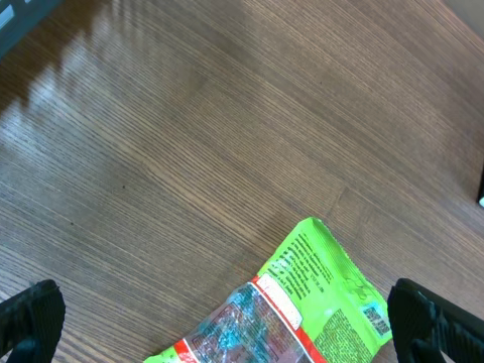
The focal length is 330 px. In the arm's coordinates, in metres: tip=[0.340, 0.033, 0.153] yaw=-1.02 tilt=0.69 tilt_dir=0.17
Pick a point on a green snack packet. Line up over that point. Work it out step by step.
Green snack packet: pixel (304, 316)
Where the gripper would land: (162, 262)
Gap right in the picture: about 0.110 m
Gap up in the picture: about -0.041 m
Picture right, in the arm's axes = (cos(yaw), sin(yaw)) = (cos(-1.02), sin(-1.02)) = (0.523, -0.852)
Picture up, in the arm's axes = (-sin(yaw), cos(yaw)) = (0.852, 0.523)
Move = gap right * picture right + gap up * picture up = 0.110 * (0.523, -0.852) + (-0.041) * (0.852, 0.523) = (0.023, -0.115) m
New position = tip + move = (0.340, 0.033) + (0.023, -0.115) = (0.363, -0.082) m
Distance to move = sqrt(0.023^2 + (-0.115)^2) = 0.117 m
Already lined up (within 0.02 m)? 0.117 >= 0.02, so no
